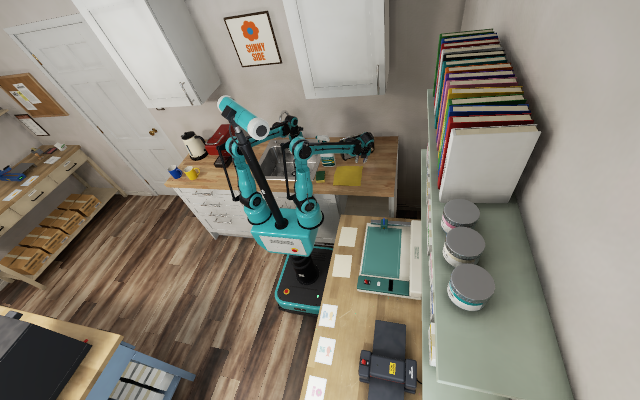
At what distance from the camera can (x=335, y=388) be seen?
1.21 metres

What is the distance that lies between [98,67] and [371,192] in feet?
8.39

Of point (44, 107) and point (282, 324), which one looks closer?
point (282, 324)

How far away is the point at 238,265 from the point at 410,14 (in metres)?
2.48

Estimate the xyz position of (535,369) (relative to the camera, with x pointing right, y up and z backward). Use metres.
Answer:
(0.359, -0.282, -0.465)

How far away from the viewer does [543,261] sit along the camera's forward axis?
552 millimetres

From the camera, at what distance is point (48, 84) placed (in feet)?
8.74

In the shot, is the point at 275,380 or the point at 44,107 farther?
the point at 44,107

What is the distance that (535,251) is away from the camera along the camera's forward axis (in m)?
0.59

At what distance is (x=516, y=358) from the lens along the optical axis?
48.0 cm

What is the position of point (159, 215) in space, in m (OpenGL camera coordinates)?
(-2.016, -0.195, -3.506)

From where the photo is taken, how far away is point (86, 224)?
3430 mm

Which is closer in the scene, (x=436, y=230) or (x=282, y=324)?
(x=436, y=230)

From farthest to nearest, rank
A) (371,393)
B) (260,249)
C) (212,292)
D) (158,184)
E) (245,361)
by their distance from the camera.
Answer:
(158,184) → (260,249) → (212,292) → (245,361) → (371,393)

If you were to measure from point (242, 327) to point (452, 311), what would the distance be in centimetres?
220.6

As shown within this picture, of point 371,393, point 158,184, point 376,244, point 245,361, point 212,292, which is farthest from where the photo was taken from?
point 158,184

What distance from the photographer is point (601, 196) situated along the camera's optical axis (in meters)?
0.40

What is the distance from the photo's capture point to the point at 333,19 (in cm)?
142.1

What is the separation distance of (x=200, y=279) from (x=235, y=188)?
116.1cm

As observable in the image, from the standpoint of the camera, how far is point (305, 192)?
5.039 ft

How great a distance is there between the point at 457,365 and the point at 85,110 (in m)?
3.73

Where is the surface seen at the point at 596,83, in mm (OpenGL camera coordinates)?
(418, 176, -422)

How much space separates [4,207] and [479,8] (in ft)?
13.39
